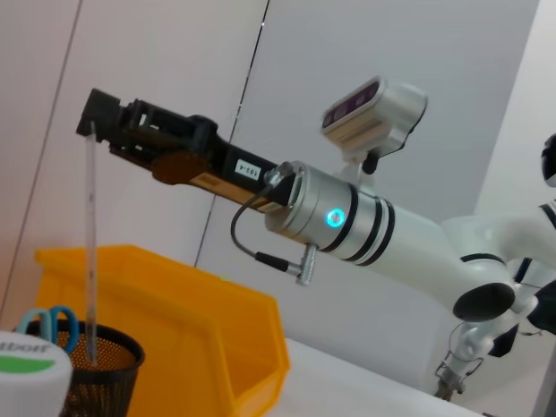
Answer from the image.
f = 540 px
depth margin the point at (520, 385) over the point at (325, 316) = 168 centimetres
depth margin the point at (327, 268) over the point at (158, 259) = 27 centimetres
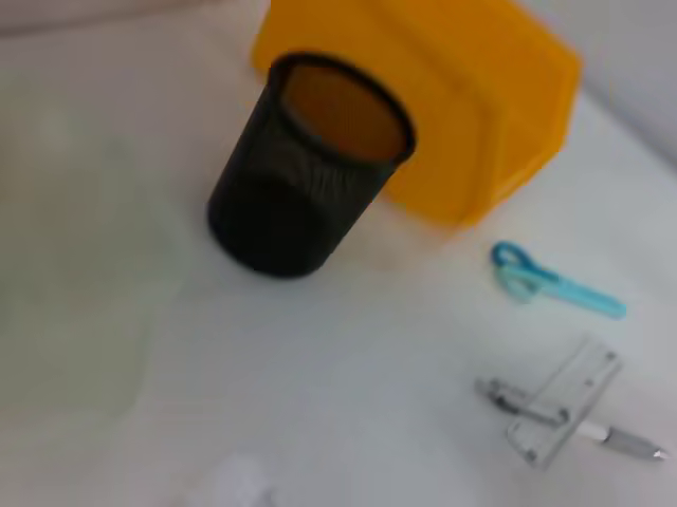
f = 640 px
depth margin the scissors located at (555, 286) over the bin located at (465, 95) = 9 centimetres
